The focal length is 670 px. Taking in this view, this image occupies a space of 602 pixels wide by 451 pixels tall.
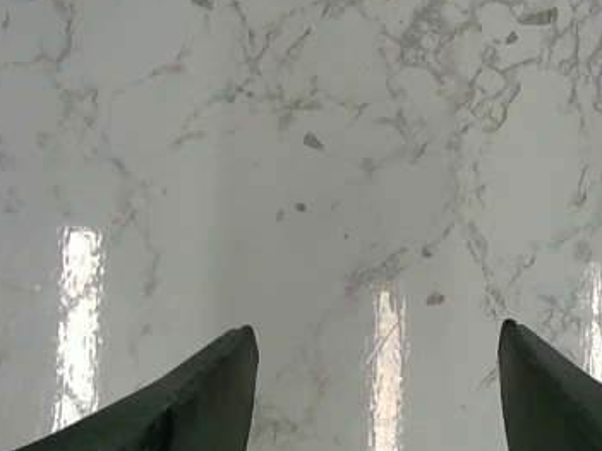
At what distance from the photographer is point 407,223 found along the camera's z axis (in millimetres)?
351

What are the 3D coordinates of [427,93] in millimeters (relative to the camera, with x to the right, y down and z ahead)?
(68, -70, 355)

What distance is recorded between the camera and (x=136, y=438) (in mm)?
87

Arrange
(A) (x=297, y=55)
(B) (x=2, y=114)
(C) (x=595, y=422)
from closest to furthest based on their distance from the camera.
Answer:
(C) (x=595, y=422) → (B) (x=2, y=114) → (A) (x=297, y=55)

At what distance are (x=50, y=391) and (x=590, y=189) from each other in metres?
0.30

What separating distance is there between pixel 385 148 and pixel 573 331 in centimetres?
15.0

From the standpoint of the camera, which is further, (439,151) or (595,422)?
(439,151)

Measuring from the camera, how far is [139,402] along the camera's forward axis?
0.10m

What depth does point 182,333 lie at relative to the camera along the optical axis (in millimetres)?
332

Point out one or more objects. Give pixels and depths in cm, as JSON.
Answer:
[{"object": "marble", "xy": [373, 350], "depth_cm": 34.6}]

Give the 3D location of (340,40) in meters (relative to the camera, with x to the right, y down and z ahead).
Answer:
(0.021, -0.095, 0.349)

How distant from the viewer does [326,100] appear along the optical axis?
346 millimetres

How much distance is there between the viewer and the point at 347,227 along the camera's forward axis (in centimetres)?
34.6

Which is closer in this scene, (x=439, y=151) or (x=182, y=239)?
(x=182, y=239)

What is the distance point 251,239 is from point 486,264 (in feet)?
0.42

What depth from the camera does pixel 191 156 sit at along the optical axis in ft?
1.10

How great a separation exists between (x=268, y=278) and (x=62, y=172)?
10.7cm

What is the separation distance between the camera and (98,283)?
326 mm
